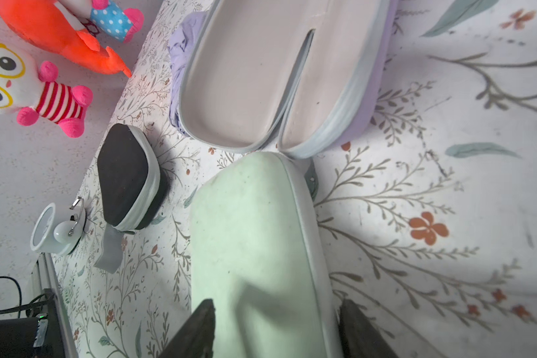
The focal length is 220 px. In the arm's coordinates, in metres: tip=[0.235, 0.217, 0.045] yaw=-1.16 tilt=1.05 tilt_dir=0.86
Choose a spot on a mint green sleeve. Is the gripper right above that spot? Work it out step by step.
Mint green sleeve: at (257, 251)
Spot straight below the gripper: (278, 313)
Gap right in the image ≈ -0.003 m
Gap up in the image ≈ 0.024 m
Image right, in the arm's axes = (cos(yaw), sin(yaw)) = (cos(-1.16), sin(-1.16)) = (0.399, -0.917)
Image up, in the arm's axes = (-sin(yaw), cos(yaw)) = (0.917, 0.399)
Move = gap right × image right + gap up × image up = -0.003 × (0.399, -0.917) + 0.024 × (0.917, 0.399) = (0.021, 0.012) m
Goal = tip + move = (0.235, 0.217) + (0.021, 0.012) = (0.256, 0.229) m
Distance to move = √(0.021² + 0.012²) = 0.024 m
Lined up (within 0.02 m)? 0.024 ≥ 0.02, so no
